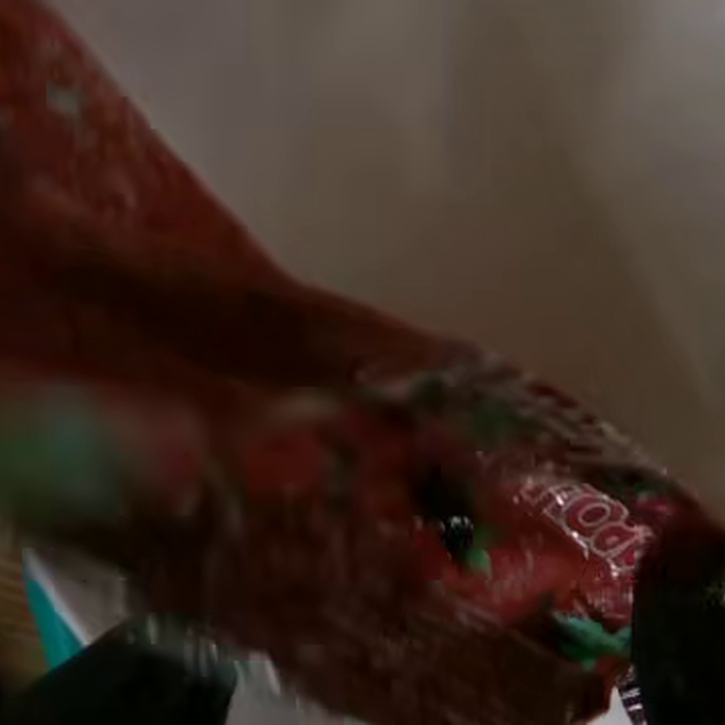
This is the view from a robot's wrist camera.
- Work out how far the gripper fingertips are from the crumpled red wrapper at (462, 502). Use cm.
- 1.7 centimeters
